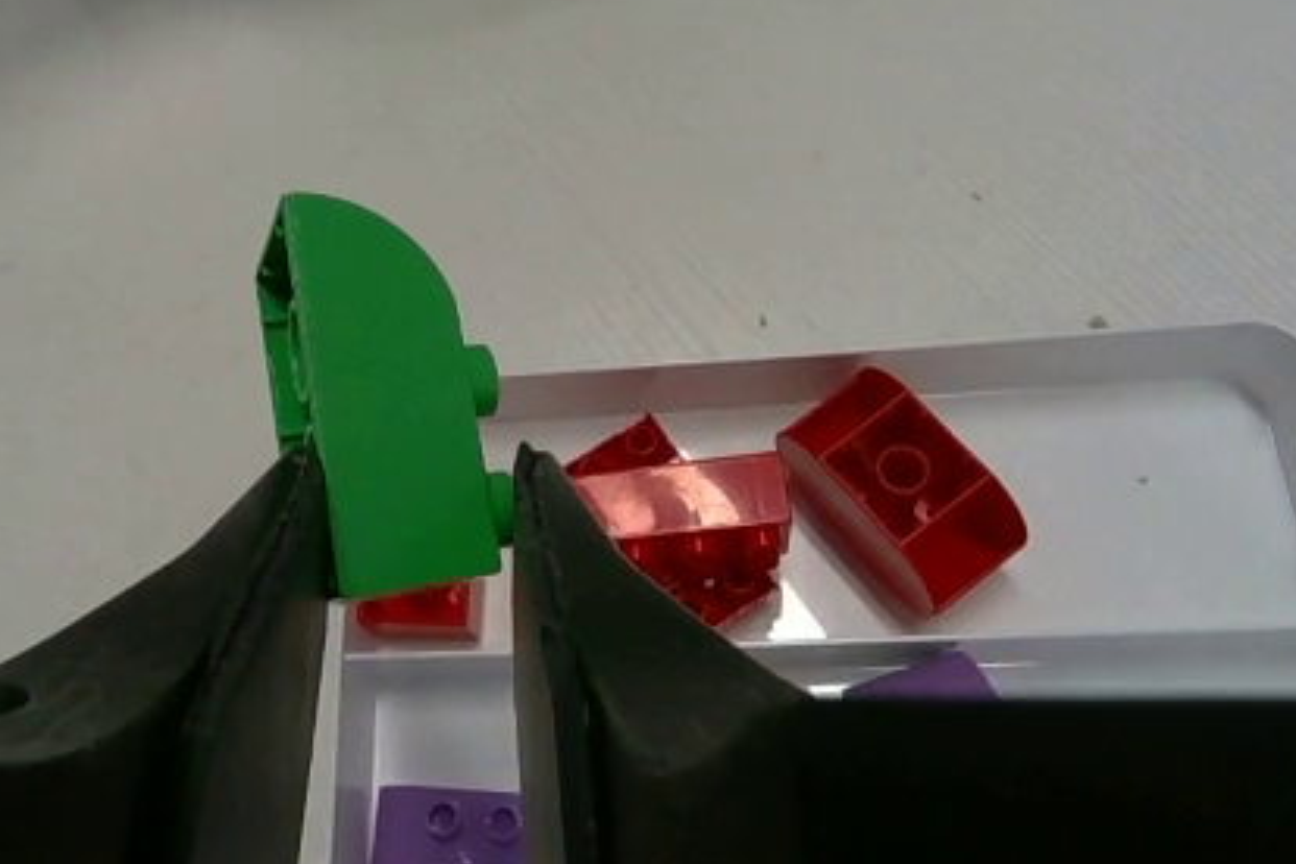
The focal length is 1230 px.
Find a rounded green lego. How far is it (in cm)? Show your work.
Pixel: (383, 383)
Edges: (359, 205), (412, 590)
Span in pixels = √((412 − 359)² + (590 − 205)²) = 389 px
True span ≈ 4.6 cm
Distance = focal length × true span / span in pixels = 1230 × 4.6 / 389 = 14.5 cm
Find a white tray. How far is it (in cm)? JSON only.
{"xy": [1275, 396], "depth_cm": 33.9}
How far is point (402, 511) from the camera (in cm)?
13.7
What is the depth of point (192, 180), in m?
0.459
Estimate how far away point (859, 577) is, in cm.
34.9
